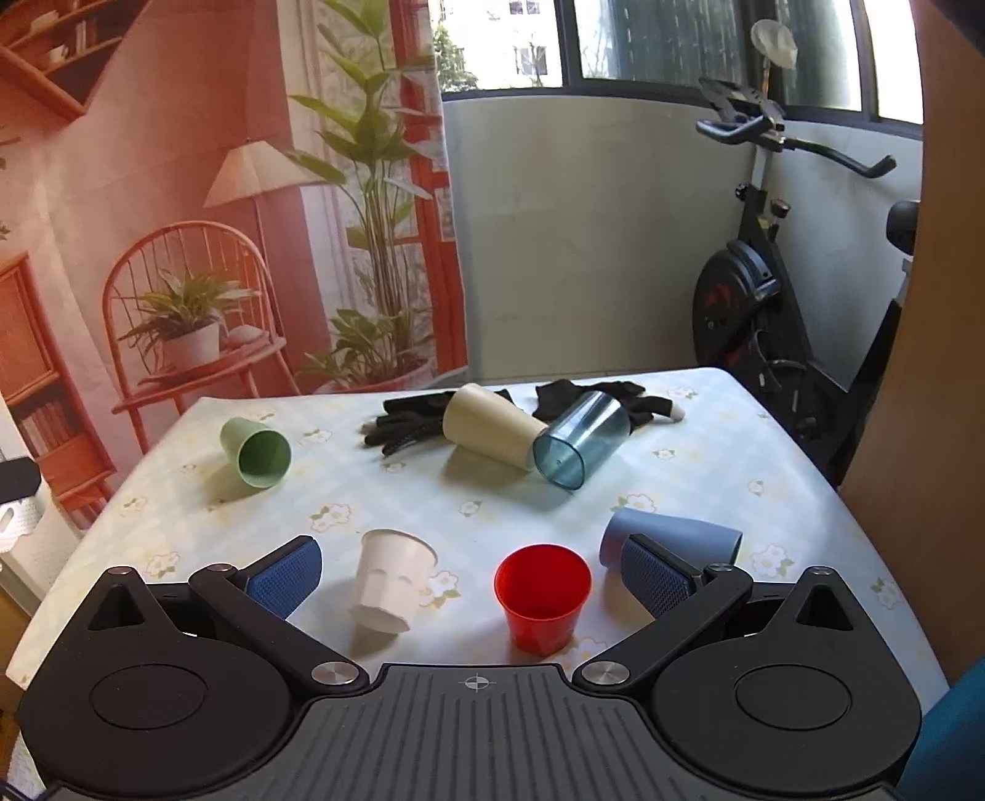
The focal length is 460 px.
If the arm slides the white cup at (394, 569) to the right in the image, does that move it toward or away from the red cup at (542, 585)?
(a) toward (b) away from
(a)
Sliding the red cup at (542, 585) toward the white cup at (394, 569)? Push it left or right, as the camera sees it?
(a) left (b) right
(a)
